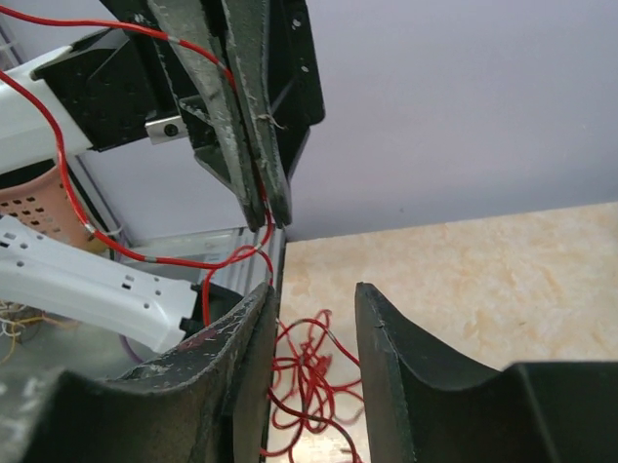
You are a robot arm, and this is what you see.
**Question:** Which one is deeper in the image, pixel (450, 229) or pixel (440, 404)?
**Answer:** pixel (450, 229)

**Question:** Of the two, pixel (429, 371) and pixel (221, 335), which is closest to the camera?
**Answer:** pixel (429, 371)

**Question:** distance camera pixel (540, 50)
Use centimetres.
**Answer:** 55.3 cm

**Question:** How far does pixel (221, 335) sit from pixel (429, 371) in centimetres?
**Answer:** 4.7 cm

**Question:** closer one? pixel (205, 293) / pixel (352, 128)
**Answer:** pixel (205, 293)

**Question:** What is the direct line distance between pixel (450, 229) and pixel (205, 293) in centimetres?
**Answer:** 40.7 cm

